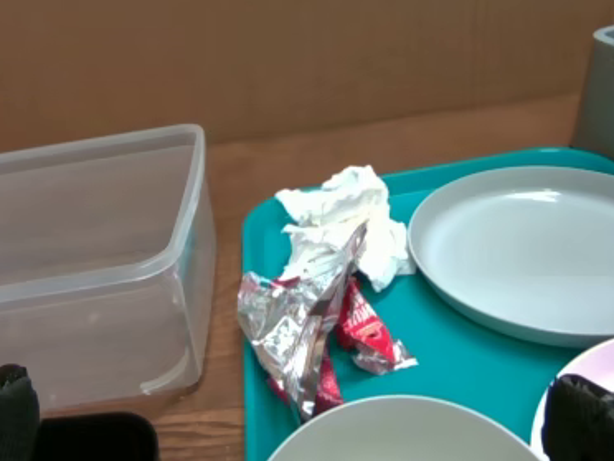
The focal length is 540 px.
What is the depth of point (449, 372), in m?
0.293
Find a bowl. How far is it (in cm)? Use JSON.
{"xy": [410, 441], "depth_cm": 22.8}
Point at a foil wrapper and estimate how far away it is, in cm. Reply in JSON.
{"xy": [288, 308], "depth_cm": 29.3}
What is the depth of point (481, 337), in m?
0.310
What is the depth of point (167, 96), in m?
0.609
